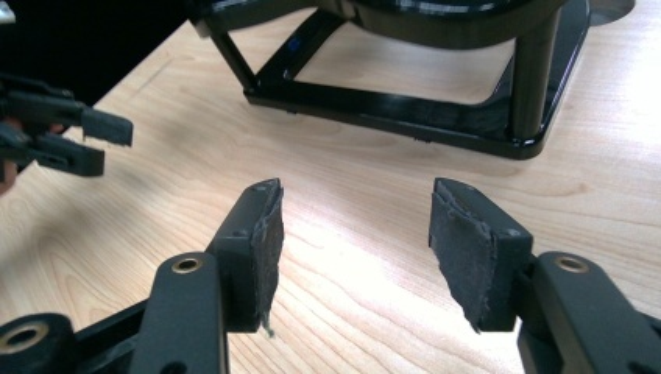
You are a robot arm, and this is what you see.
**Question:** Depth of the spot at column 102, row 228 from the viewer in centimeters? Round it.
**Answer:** About 32 centimeters

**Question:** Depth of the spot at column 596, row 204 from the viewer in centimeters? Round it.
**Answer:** About 18 centimeters

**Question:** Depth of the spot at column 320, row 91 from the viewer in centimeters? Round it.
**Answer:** About 30 centimeters

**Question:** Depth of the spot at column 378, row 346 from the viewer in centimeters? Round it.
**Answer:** About 17 centimeters

